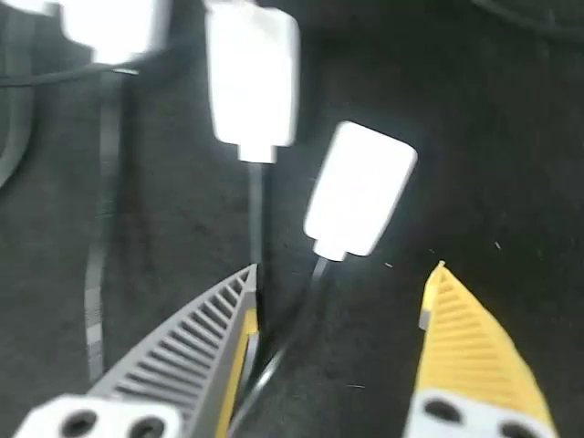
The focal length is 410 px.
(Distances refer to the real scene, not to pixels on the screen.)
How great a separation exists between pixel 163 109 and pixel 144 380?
12.8cm

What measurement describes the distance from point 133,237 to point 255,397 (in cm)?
9.7

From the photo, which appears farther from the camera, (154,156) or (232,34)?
(154,156)

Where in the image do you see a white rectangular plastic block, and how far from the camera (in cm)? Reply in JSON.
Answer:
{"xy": [358, 201], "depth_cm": 16.5}

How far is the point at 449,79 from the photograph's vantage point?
0.17 metres

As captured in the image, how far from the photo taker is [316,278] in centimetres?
19.1

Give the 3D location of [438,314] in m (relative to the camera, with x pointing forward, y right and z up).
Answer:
(0.105, 0.039, -0.025)

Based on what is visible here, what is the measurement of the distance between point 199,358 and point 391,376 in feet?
0.45

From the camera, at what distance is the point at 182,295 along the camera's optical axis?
19.6 cm

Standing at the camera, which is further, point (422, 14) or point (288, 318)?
point (288, 318)

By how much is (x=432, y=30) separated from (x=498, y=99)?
0.129ft

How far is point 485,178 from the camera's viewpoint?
17.9 cm

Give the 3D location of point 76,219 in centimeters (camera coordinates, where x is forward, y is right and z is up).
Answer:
(19.2, -9.5, -0.3)

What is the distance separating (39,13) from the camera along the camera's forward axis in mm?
175

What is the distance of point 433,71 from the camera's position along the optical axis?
172mm

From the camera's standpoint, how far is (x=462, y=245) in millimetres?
185

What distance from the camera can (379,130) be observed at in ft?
0.58

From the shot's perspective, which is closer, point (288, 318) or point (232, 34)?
point (232, 34)
